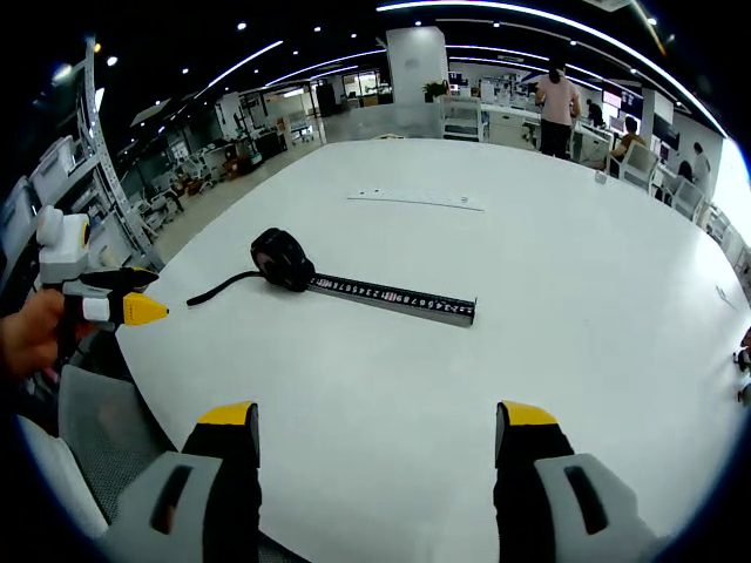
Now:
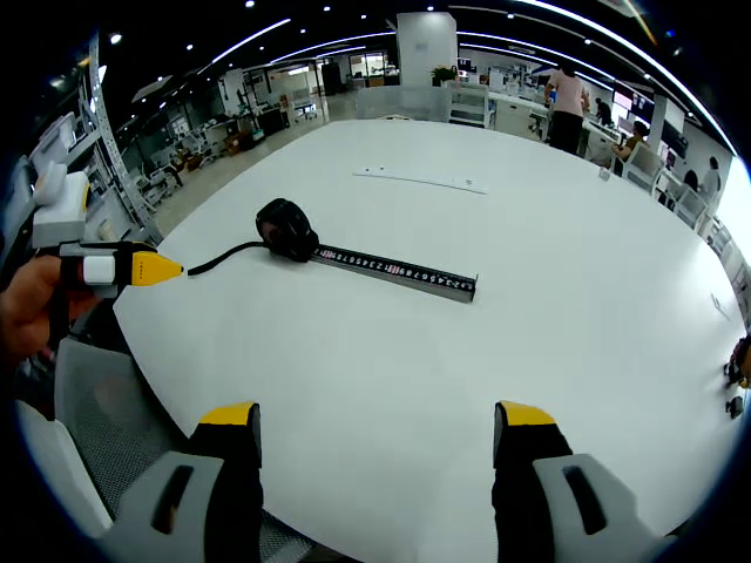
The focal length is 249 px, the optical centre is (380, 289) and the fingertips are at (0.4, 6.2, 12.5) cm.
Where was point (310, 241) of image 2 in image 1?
[305, 270]
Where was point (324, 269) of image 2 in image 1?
[321, 298]
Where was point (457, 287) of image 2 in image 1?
[455, 312]
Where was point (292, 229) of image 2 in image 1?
[287, 259]
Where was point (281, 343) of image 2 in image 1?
[279, 373]
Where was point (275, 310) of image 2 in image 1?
[273, 340]
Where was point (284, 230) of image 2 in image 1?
[278, 261]
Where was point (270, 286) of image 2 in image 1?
[267, 316]
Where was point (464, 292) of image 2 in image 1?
[464, 317]
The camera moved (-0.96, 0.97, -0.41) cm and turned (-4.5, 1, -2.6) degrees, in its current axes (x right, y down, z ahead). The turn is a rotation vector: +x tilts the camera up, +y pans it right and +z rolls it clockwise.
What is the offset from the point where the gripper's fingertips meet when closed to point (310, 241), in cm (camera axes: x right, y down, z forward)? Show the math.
Same point in image 1: (305, 270)
Lens distortion: small
With the camera's turn undone = (305, 270) rotated by (4.5, -1, 2.6) degrees = (301, 246)
Disparity in x = 301 - 310 = -9 px, too small to triangulate
Estimated depth ≈ 33.3 cm
Right of the camera ≈ -9.7 cm
Down from the camera ≈ -6.8 cm
From the fingertips = (right, down, depth) - fingertips = (-9.7, -6.8, 33.3) - (0.4, 6.2, 12.5) = (-10.1, -13.0, 20.8) cm
Between the fingers? no
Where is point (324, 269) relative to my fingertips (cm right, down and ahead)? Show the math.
Same point in image 1: (321, 298)
Lens distortion: small
With the camera's turn undone = (321, 298) rotated by (4.5, -1, 2.6) degrees = (316, 276)
Disparity in x = 316 - 324 = -8 px, too small to triangulate
Estimated depth ≈ 33.3 cm
Right of the camera ≈ -7.6 cm
Down from the camera ≈ -2.8 cm
From the fingertips = (right, down, depth) - fingertips = (-7.6, -2.8, 33.3) - (0.4, 6.2, 12.5) = (-8.0, -9.0, 20.8) cm
Between the fingers? no
